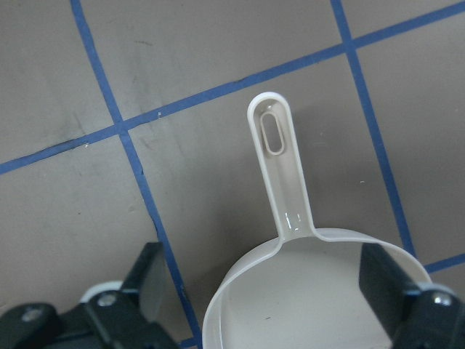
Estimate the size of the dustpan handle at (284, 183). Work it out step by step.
True size: about 14.8 cm
Endpoints: (264, 92), (296, 237)
Size in pixels = sqrt((296 - 264)^2 + (237 - 92)^2) = 148 px
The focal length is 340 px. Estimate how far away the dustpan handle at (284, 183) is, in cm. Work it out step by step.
Distance = focal length * true size / size in pixels = 340 * 14.8 / 148 = 34.0 cm
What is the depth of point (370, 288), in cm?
13.2
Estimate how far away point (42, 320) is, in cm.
9.2
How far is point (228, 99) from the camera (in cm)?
33.0
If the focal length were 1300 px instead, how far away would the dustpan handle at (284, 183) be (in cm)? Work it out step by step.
Distance = focal length * true size / size in pixels = 1300 * 14.8 / 148 = 130.0 cm
